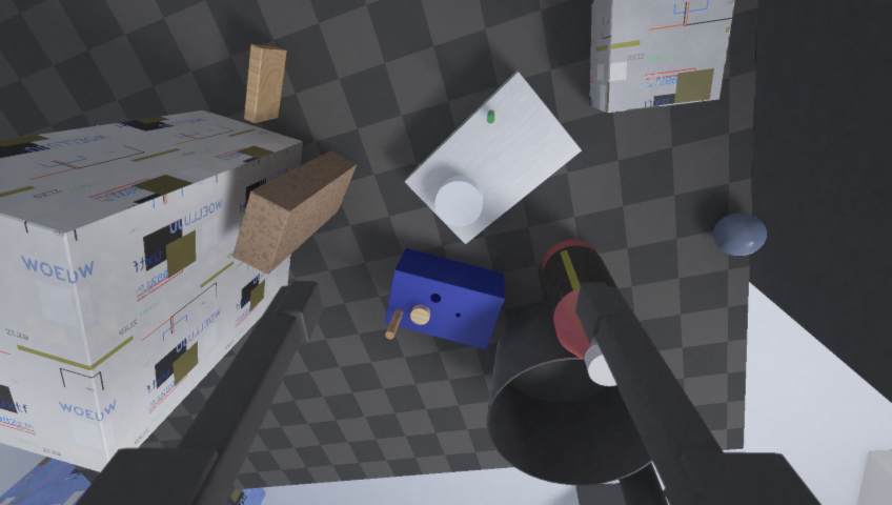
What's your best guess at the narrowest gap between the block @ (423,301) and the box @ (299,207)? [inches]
3.3 inches
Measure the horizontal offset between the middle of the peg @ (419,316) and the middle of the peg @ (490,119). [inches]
8.0 inches
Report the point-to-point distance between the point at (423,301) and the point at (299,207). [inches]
6.4 inches
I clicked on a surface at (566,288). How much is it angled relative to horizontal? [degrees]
90 deg
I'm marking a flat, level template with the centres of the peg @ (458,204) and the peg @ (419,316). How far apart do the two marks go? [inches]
4.9 inches
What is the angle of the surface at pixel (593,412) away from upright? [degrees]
6 deg
